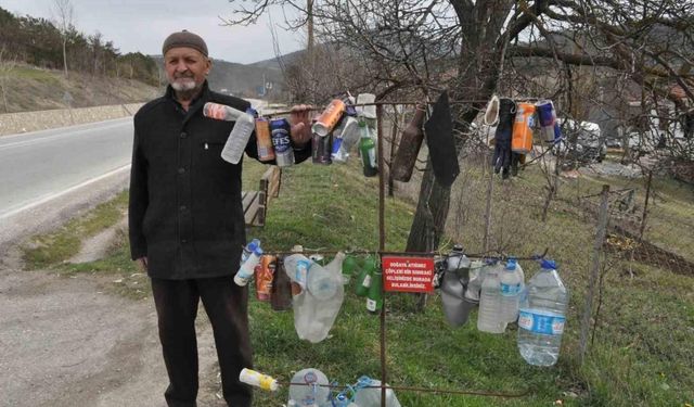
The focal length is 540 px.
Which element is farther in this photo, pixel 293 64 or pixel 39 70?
pixel 39 70

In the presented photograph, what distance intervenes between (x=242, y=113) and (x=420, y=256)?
1.07 metres

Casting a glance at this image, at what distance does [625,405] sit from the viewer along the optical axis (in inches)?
143

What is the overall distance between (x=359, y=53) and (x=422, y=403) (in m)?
3.97

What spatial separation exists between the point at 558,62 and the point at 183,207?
3.76m

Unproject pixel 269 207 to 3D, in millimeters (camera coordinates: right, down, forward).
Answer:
(-1249, 70, 8680)

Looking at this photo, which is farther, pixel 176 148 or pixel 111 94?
pixel 111 94

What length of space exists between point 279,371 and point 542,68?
3947mm

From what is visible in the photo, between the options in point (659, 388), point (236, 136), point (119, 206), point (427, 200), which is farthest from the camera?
point (119, 206)

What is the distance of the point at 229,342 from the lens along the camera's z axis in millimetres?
2863

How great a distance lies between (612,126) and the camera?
16.5ft

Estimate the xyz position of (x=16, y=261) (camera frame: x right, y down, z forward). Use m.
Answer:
(-3.76, 0.66, 6.14)

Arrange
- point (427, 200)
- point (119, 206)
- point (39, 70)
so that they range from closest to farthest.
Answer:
point (427, 200) < point (119, 206) < point (39, 70)

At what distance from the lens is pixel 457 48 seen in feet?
18.8

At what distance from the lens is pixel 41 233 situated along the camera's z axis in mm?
6910

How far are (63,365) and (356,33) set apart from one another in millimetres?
3813

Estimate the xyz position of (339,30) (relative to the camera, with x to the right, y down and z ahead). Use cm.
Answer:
(-7, -180, 561)

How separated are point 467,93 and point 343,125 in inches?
109

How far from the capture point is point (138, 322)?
4504 mm

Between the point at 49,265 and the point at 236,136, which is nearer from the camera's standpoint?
the point at 236,136

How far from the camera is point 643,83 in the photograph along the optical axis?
4520mm

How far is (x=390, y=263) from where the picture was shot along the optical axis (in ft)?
8.41

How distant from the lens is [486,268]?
259 centimetres
